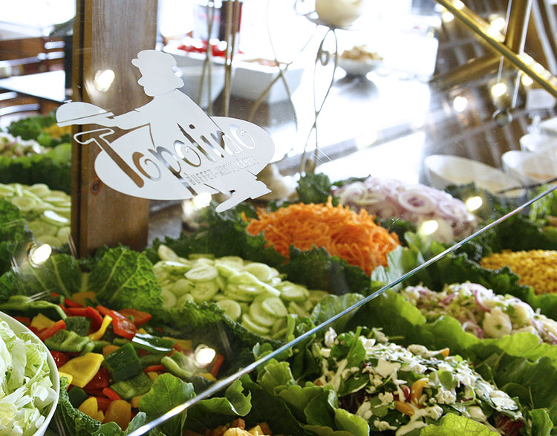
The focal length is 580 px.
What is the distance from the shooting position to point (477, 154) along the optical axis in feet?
5.19

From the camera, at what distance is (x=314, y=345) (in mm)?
1160

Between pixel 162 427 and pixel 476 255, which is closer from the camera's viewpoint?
pixel 162 427

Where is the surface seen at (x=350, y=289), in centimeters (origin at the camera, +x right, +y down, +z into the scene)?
(14, 14, 110)

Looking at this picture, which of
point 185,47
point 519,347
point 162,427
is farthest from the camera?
point 519,347

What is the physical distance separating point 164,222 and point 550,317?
110cm

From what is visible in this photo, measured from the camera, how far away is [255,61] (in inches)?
46.3

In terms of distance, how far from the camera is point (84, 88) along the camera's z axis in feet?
2.97

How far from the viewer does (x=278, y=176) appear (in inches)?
42.1

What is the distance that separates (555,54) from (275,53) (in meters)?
2.53

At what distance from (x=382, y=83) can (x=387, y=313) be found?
0.60 meters

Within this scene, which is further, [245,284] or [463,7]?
[463,7]

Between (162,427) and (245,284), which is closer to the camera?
(162,427)

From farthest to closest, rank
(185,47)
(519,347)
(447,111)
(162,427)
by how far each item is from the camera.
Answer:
(447,111), (519,347), (185,47), (162,427)

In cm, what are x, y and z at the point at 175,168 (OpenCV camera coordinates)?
(-16, -8, 89)

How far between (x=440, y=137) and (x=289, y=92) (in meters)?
0.57

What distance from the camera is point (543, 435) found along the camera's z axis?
1.03 metres

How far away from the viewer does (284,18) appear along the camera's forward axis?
1193mm

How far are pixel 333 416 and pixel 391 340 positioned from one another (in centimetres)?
35

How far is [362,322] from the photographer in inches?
53.1

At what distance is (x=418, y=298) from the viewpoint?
148cm

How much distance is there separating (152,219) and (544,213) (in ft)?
5.34

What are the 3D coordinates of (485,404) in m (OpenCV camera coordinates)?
(0.39, 0.35, 1.09)
